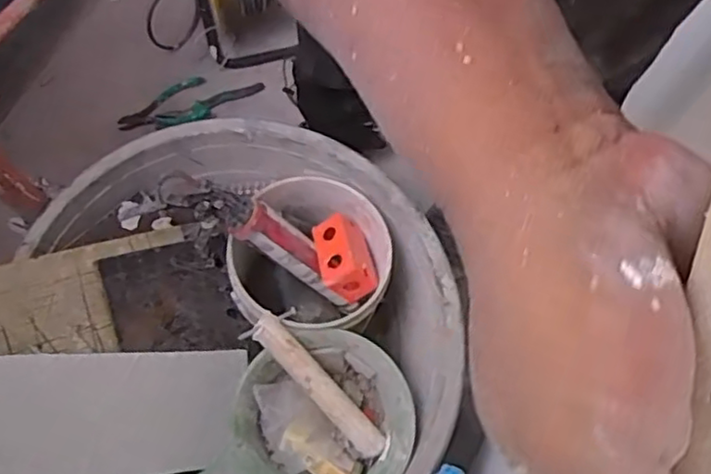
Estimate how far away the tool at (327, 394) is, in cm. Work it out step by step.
Edges: (258, 320), (380, 454)
Real size across the line of sight ≈ 21.0 cm
Apparent size = √((380 − 258)² + (454 − 320)²) = 181 px
Focal length ≈ 660 px
Depth = focal length × real size / apparent size = 660 × 21.0 / 181 = 76.6 cm
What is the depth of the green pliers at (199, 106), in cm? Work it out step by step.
Edges: (118, 119), (263, 89)
Real size across the line of sight ≈ 26.0 cm
Apparent size = √((263 − 118)² + (119 − 89)²) = 148 px
Depth = focal length × real size / apparent size = 660 × 26.0 / 148 = 115.9 cm
